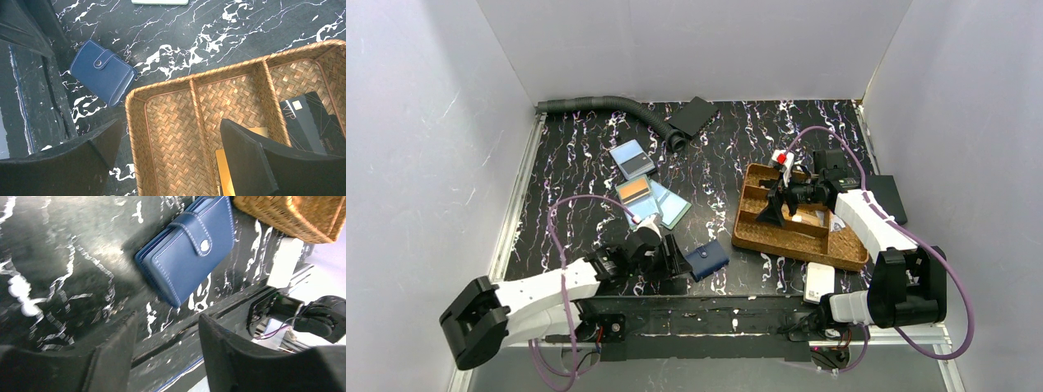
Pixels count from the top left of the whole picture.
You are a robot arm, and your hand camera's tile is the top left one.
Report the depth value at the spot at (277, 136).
roughly 0.205 m
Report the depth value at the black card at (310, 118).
roughly 0.219 m
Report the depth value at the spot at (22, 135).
roughly 0.339 m
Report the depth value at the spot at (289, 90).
roughly 0.235 m
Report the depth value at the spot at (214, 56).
roughly 0.270 m
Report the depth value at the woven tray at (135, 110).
roughly 0.244 m
